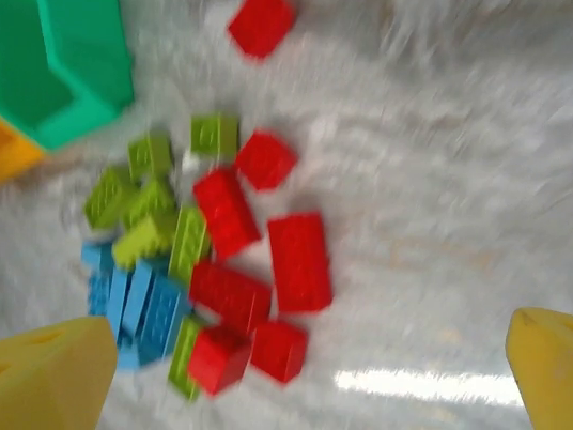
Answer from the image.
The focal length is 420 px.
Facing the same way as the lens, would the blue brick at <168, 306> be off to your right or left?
left
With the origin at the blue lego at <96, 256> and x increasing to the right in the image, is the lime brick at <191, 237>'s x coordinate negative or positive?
positive
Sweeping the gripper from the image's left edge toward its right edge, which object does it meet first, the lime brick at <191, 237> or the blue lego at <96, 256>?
the blue lego
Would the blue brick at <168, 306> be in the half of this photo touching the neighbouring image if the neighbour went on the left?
yes
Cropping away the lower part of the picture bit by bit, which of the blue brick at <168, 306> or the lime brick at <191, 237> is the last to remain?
the lime brick
